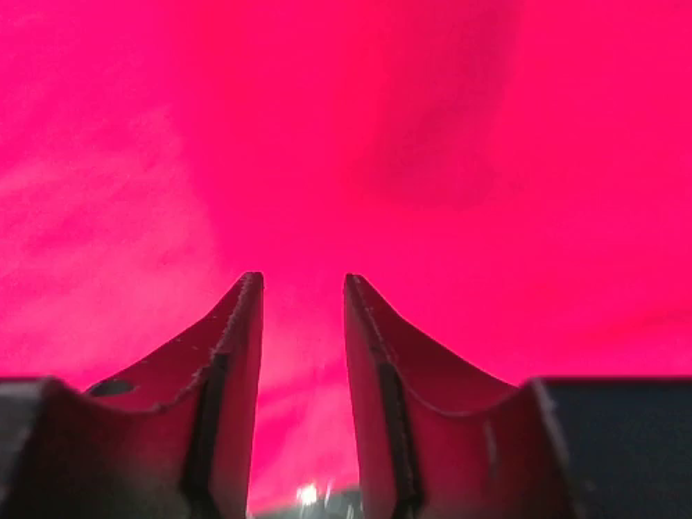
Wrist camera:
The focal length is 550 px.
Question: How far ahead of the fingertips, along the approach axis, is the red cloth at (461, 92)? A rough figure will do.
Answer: around 39 millimeters

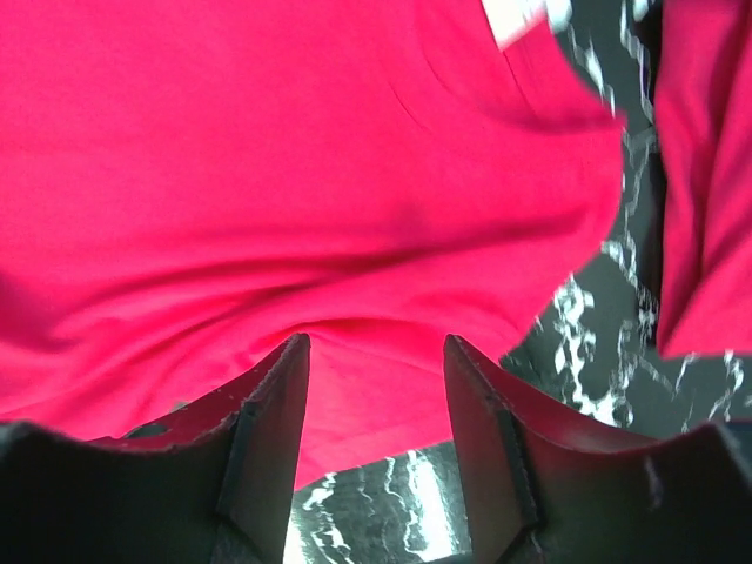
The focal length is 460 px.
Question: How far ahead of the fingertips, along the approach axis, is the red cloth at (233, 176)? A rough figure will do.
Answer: around 120 millimeters

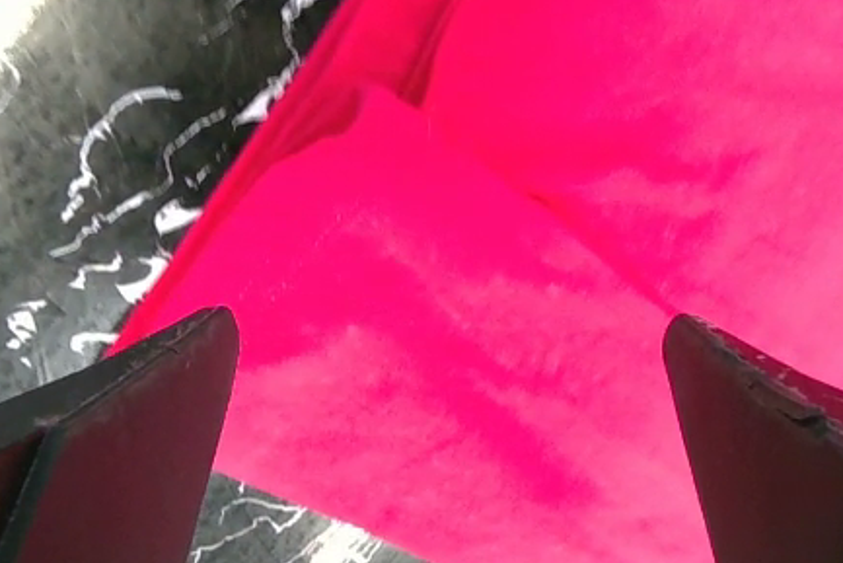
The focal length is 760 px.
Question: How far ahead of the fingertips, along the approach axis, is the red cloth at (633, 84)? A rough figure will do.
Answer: around 79 millimeters

